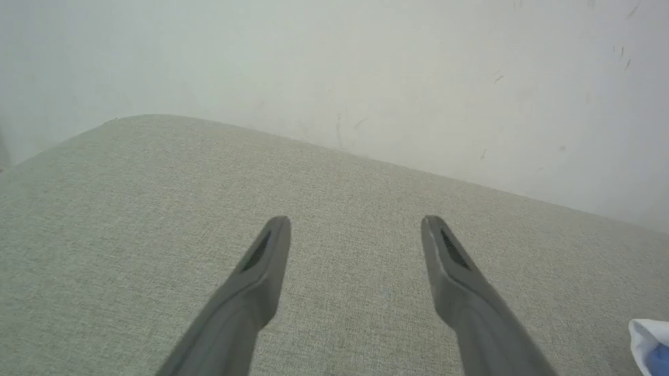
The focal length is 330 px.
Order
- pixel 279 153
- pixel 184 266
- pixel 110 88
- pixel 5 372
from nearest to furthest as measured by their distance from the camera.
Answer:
pixel 5 372 < pixel 184 266 < pixel 279 153 < pixel 110 88

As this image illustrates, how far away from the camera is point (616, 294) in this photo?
0.263 metres

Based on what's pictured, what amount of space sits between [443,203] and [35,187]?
0.381 meters

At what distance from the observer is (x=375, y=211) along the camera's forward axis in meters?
0.324

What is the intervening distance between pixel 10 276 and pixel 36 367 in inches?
3.09

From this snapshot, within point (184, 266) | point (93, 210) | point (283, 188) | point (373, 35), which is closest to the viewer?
point (184, 266)

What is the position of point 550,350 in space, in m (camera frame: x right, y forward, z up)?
(0.144, 0.210, -0.110)

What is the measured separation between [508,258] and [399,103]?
346mm

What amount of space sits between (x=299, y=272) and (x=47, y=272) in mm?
161

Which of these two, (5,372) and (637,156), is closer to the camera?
(5,372)

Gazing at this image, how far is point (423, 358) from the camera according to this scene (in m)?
0.200

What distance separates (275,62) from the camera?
561 mm

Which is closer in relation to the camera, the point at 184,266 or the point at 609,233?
the point at 184,266

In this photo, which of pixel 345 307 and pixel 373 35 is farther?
pixel 373 35

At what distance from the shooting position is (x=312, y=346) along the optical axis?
0.659 ft

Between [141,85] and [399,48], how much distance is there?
0.473 meters

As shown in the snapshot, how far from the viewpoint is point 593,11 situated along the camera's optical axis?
422 mm

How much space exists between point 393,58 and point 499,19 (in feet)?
0.545

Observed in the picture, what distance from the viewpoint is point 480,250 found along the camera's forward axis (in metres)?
0.289

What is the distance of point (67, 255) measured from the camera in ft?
0.788

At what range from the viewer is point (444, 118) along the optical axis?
555 mm

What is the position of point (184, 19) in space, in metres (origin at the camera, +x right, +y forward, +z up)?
(-0.244, 0.551, 0.276)

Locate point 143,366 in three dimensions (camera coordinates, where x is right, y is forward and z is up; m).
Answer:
(-0.100, 0.184, -0.094)
